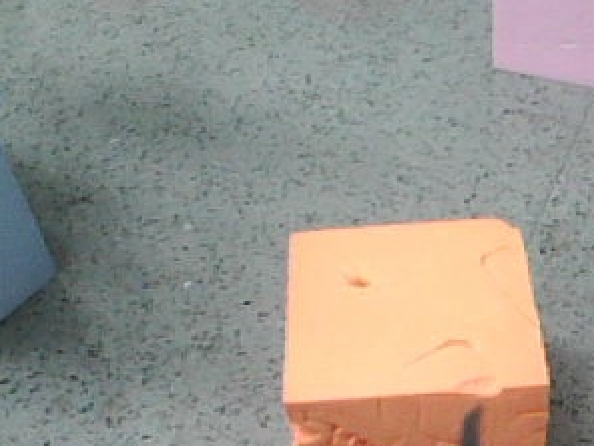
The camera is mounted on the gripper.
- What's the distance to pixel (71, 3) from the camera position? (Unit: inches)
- 19.7 in.
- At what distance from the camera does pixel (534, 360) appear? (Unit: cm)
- 22.8 cm.
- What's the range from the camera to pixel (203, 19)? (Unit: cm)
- 47.8 cm.
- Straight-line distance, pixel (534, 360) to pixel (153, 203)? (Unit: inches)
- 7.6 in.
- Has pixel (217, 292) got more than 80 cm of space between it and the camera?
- No.
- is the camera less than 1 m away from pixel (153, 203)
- Yes.
